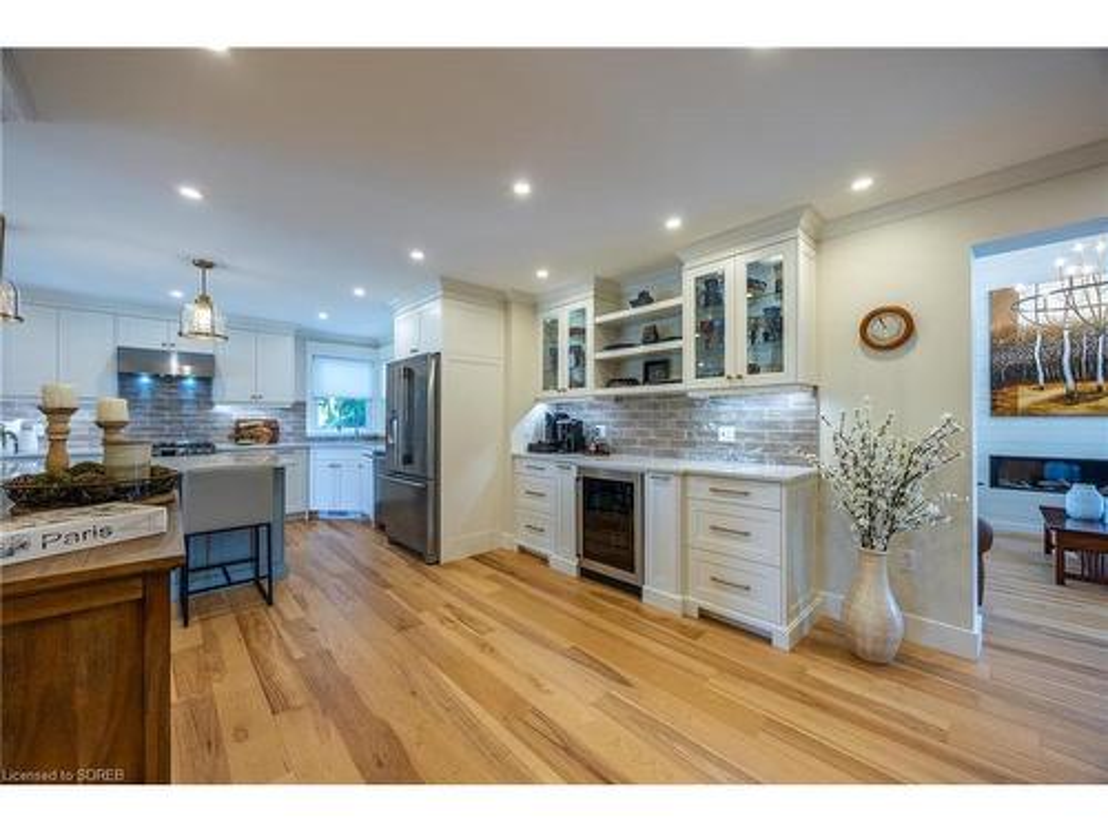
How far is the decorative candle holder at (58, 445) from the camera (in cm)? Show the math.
Edge pixels: (58, 407), (57, 474)
Physical span ≈ 21.0 cm
Apparent span = √((58 - 57)² + (474 - 407)²) = 67 px
Focal length ≈ 440 px
Depth = focal length · physical span / apparent span = 440 · 21.0 / 67 = 137.9 cm
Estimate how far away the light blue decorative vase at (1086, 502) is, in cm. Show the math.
Edge pixels: (1064, 501), (1107, 501)
Physical span ≈ 32.3 cm
Apparent span = 1107 - 1064 = 43 px
Depth = focal length · physical span / apparent span = 440 · 32.3 / 43 = 330.5 cm
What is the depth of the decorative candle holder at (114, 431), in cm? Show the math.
Edge pixels: (95, 423), (129, 423)
Physical span ≈ 11.8 cm
Apparent span = 129 - 95 = 34 px
Depth = focal length · physical span / apparent span = 440 · 11.8 / 34 = 152.7 cm
